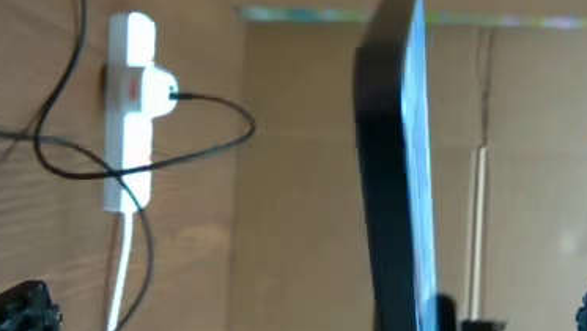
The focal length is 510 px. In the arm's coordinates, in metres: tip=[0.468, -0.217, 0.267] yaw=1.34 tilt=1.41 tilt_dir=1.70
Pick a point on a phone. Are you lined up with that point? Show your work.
Phone: pixel (392, 163)
Spot straight below the gripper: (301, 311)
Offset right in the image ≈ -0.011 m (measured in the arm's xy plane; from this camera angle, the point appears right of the landing spot)
Offset up in the image ≈ 0.030 m
Image right, in the arm's axes = (cos(yaw), sin(yaw)) = (cos(1.34), sin(1.34)) = (0.229, 0.973)
Image up, in the arm's axes = (-sin(yaw), cos(yaw)) = (-0.973, 0.229)
Move = offset right × image right + offset up × image up = -0.011 × (0.229, 0.973) + 0.030 × (-0.973, 0.229) = (-0.032, -0.004) m
Goal = tip + move = (0.468, -0.217) + (-0.032, -0.004) = (0.436, -0.221) m
Length of the move = √((-0.032)² + (-0.004)²) = 0.032 m
Lined up (within 0.02 m)? 0.032 ≥ 0.02, so no
